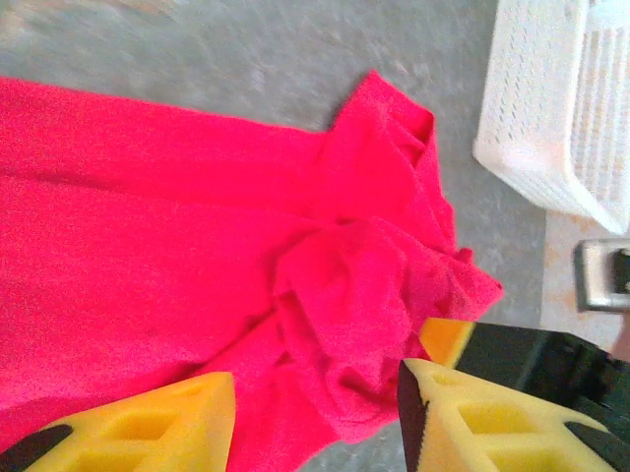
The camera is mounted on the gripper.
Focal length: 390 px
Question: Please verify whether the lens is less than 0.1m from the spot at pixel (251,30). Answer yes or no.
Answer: No

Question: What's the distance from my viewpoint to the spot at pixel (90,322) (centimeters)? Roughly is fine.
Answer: Approximately 17cm

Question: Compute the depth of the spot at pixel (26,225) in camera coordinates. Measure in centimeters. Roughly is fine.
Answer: Approximately 16cm

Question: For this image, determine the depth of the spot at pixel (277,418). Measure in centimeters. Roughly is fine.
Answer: Approximately 25cm

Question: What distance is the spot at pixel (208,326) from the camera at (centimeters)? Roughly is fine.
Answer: Approximately 21cm

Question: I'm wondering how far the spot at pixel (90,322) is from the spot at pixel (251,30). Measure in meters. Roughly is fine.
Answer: Approximately 0.19m

